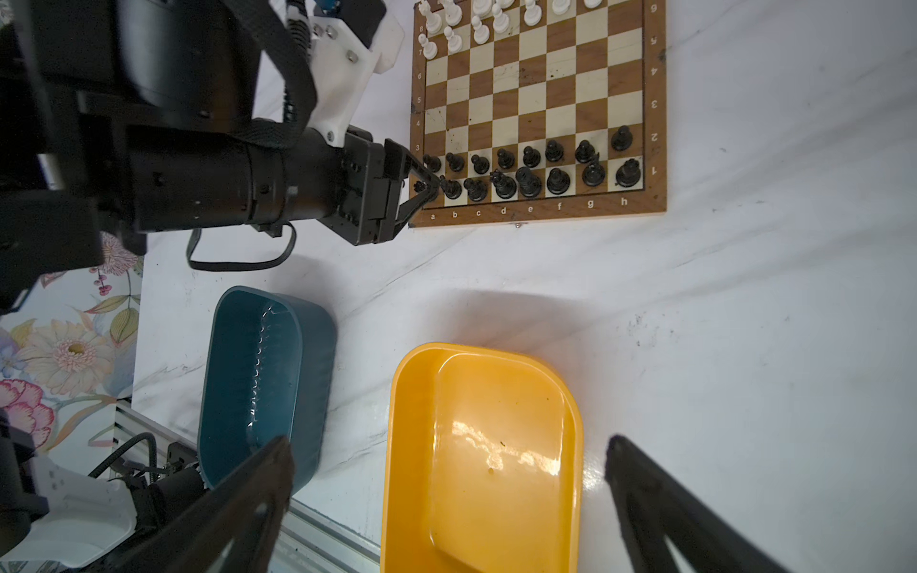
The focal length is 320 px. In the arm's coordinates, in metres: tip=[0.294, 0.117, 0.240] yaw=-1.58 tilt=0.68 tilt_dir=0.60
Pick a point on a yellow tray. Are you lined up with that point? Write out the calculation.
Yellow tray: at (485, 422)
Where the gripper would land if lowered vertically: (534, 358)
Gap right in the image ≈ -0.060 m
Gap up in the image ≈ -0.074 m
Image right, in the arm's axes = (cos(yaw), sin(yaw)) = (cos(-1.58), sin(-1.58)) = (-0.009, -1.000)
Image up, in the arm's axes = (-sin(yaw), cos(yaw)) = (1.000, -0.009)
Move = gap right × image right + gap up × image up = -0.060 × (-0.009, -1.000) + (-0.074) × (1.000, -0.009) = (-0.073, 0.061) m
Target = tip + move = (0.294, 0.117) + (-0.073, 0.061) = (0.221, 0.178) m
Length of the move = √((-0.073)² + 0.061²) = 0.095 m
Lined up (within 0.02 m)? 0.095 ≥ 0.02, so no
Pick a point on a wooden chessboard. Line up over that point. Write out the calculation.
Wooden chessboard: at (561, 80)
Where the gripper would land if lowered vertically: (534, 358)
Gap right in the image ≈ 0.023 m
Gap up in the image ≈ 0.225 m
Image right, in the arm's axes = (cos(yaw), sin(yaw)) = (cos(-1.58), sin(-1.58)) = (-0.009, -1.000)
Image up, in the arm's axes = (-sin(yaw), cos(yaw)) = (1.000, -0.009)
Move = gap right × image right + gap up × image up = 0.023 × (-0.009, -1.000) + 0.225 × (1.000, -0.009) = (0.225, -0.025) m
Target = tip + move = (0.294, 0.117) + (0.225, -0.025) = (0.519, 0.092) m
Length of the move = √(0.225² + (-0.025)²) = 0.226 m
Lined up before the move (within 0.02 m)? 0.226 ≥ 0.02, so no
